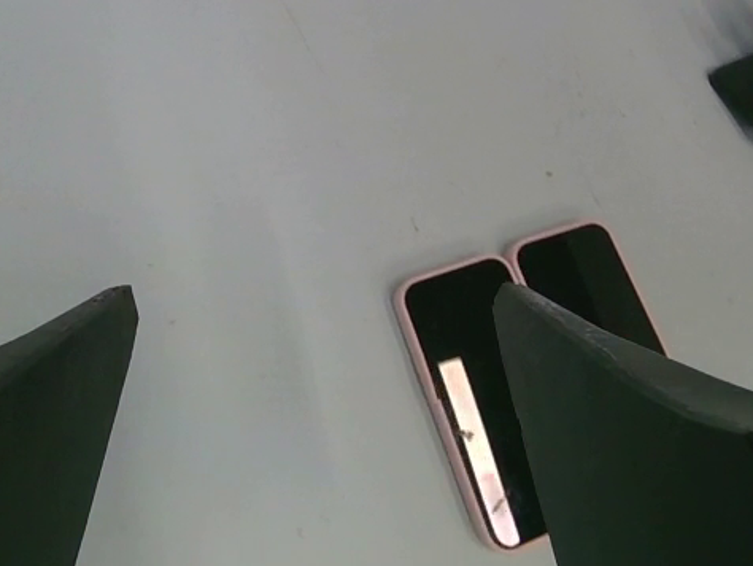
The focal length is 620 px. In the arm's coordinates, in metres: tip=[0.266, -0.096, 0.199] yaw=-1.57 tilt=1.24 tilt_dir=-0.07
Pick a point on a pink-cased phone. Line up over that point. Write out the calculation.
Pink-cased phone: pixel (498, 531)
Going straight down, the gripper lands at: (249, 369)
Offset right in the picture ≈ 0.130 m
Offset up in the picture ≈ -0.082 m
Picture right, in the arm's axes = (cos(yaw), sin(yaw)) = (cos(-1.57), sin(-1.57)) = (0.001, -1.000)
Picture up, in the arm's axes = (-sin(yaw), cos(yaw)) = (1.000, 0.001)
Move = offset right × picture right + offset up × picture up = 0.130 × (0.001, -1.000) + (-0.082) × (1.000, 0.001) = (-0.082, -0.130) m
Goal = tip + move = (0.266, -0.096) + (-0.082, -0.130) = (0.184, -0.226) m
Distance to move = √((-0.082)² + (-0.130)²) = 0.154 m
Already lined up (within 0.02 m)? 0.154 ≥ 0.02, so no
